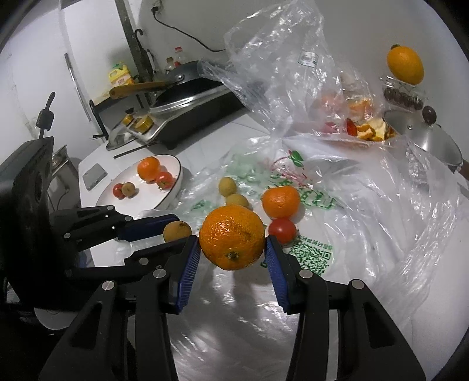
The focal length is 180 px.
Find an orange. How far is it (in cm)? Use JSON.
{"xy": [232, 234], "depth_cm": 10.5}
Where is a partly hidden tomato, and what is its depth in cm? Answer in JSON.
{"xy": [282, 228], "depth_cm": 16.4}
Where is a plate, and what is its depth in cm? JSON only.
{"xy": [150, 197], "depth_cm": 27.4}
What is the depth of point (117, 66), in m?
0.79
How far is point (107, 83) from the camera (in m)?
0.83
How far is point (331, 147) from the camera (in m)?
0.17
